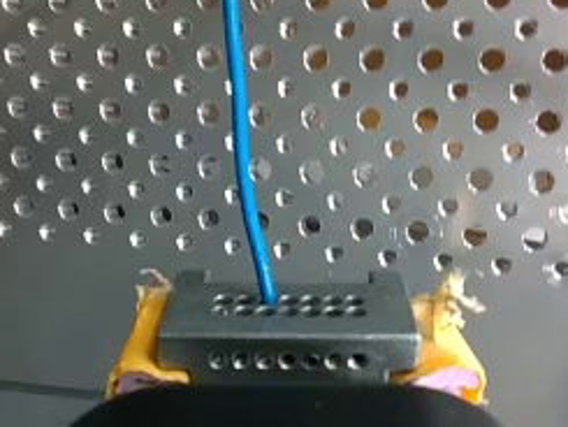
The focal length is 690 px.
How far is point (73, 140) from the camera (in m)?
0.275
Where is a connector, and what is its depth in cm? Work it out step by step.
Pixel: (284, 316)
Opposite edges: (161, 326), (416, 326)
Span in pixels = 416 - 161 = 255 px
Actual span ≈ 4.3 cm
Distance from the camera = focal length × actual span / span in pixels = 690 × 4.3 / 255 = 11.6 cm
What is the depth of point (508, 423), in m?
0.258
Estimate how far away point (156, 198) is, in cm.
27.2
